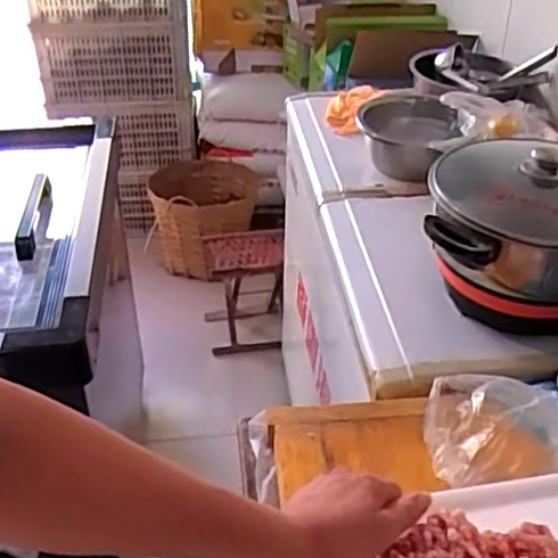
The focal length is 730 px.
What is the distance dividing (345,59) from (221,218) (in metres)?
0.799

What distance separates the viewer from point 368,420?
2.898 feet

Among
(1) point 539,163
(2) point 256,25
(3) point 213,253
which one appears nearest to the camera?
(1) point 539,163

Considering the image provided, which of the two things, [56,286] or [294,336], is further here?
[294,336]

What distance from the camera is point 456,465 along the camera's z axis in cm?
79.2

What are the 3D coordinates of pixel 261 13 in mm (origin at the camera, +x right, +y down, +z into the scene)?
(-57, -857, 2324)

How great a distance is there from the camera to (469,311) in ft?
3.352

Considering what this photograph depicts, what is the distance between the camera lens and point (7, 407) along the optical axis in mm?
446

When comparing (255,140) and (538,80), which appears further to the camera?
(255,140)

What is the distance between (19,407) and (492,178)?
0.731m

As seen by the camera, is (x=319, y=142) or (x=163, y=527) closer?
(x=163, y=527)

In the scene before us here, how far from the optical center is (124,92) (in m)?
2.343

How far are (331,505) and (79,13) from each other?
1.930m

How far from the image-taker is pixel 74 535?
47.9cm

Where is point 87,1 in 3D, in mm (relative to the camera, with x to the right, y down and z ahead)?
(-561, -811, 2109)

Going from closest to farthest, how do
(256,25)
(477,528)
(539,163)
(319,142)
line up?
(477,528)
(539,163)
(319,142)
(256,25)

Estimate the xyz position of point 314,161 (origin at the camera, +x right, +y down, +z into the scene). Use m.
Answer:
(0.075, -0.246, 1.509)

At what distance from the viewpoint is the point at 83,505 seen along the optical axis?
474mm

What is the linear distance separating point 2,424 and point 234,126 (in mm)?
2248

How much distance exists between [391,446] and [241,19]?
1.871 metres

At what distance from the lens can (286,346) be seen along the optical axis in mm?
2226

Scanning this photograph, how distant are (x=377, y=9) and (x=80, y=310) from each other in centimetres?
134.7

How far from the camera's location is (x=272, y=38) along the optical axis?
7.694ft
